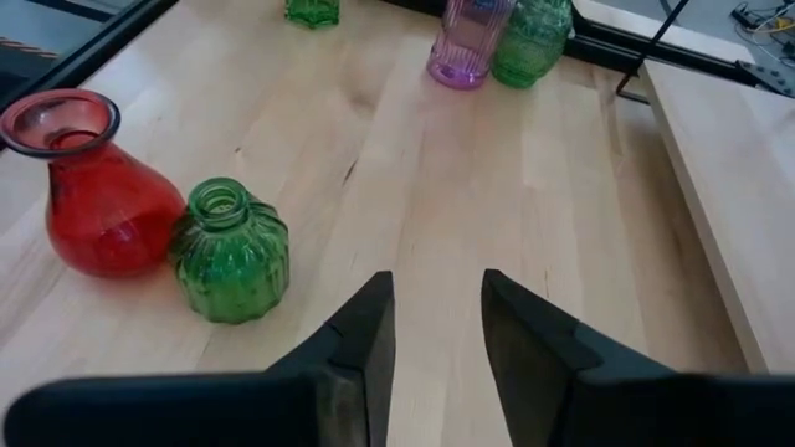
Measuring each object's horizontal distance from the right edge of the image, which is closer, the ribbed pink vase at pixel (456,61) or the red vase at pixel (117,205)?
The ribbed pink vase.

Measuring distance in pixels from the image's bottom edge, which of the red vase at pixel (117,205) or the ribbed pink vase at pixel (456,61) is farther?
The ribbed pink vase.

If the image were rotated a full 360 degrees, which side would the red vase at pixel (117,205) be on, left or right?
Left.

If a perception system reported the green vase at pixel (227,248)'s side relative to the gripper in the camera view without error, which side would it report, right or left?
Left.

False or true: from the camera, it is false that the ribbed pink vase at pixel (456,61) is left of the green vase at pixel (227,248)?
True.

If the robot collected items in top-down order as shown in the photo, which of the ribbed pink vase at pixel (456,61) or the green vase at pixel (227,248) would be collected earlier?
The ribbed pink vase.

